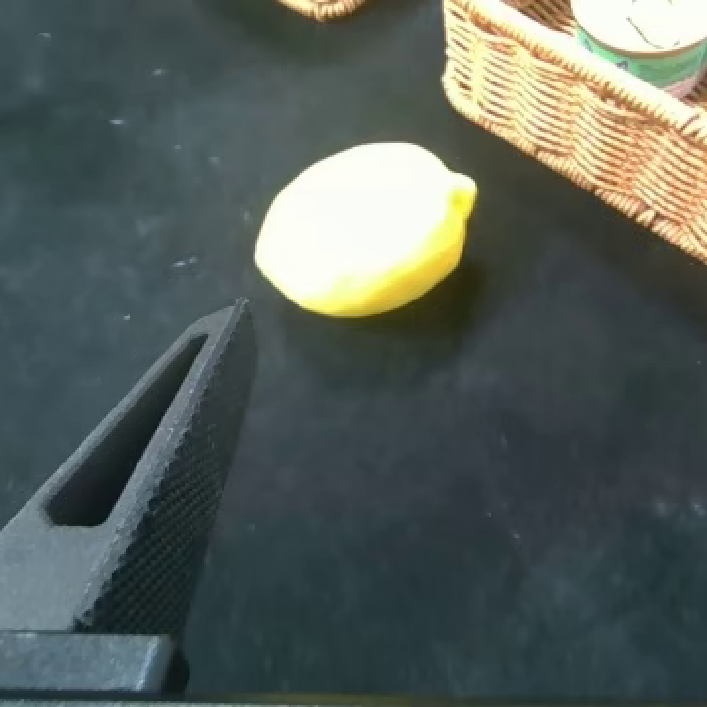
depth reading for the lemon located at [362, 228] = 23.9cm
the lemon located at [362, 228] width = 8.0cm
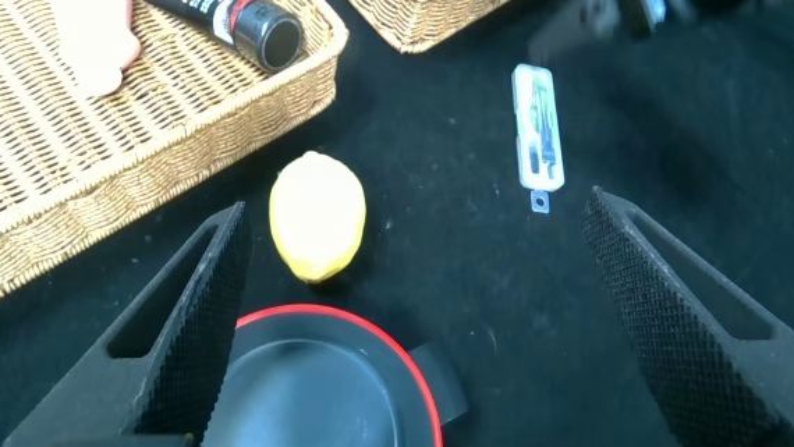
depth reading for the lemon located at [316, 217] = 28.2cm
